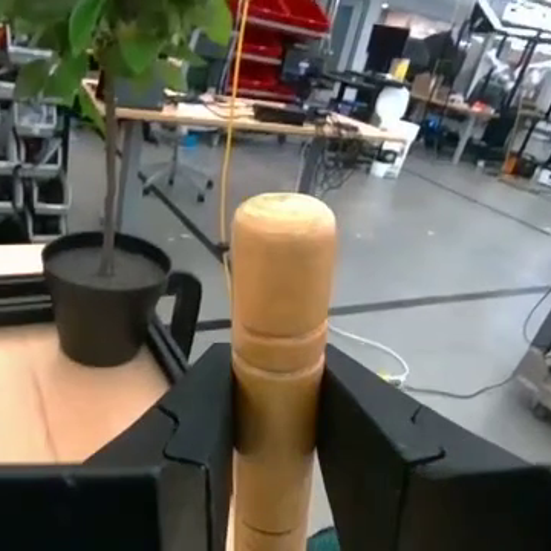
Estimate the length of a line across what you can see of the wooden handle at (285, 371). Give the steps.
Actual size ≈ 1.6 cm
Edge pixels: (234, 371), (322, 371)
Apparent size = 322 − 234 = 88 px
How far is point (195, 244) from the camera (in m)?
2.82
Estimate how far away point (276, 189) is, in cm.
387.6
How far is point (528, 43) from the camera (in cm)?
513.4
